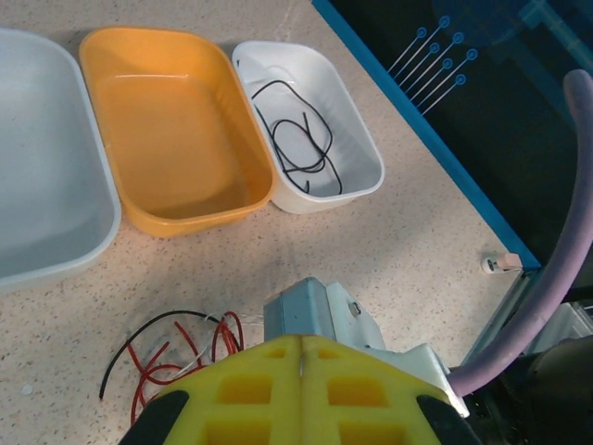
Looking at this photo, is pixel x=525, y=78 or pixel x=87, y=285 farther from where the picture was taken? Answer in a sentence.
I think pixel x=525, y=78.

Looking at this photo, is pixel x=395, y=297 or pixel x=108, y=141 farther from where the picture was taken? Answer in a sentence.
I think pixel x=395, y=297.

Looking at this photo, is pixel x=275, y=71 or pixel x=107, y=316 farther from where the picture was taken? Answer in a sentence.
I think pixel x=275, y=71.

